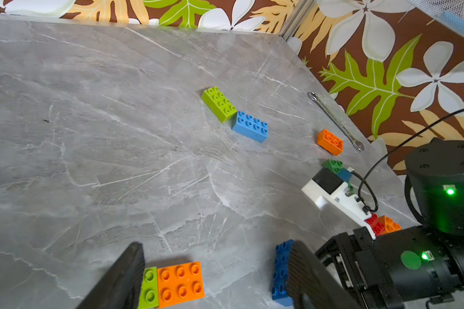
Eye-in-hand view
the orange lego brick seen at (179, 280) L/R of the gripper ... Left
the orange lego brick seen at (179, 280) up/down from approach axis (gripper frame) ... 159 mm down
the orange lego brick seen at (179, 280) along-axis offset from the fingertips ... 86 mm
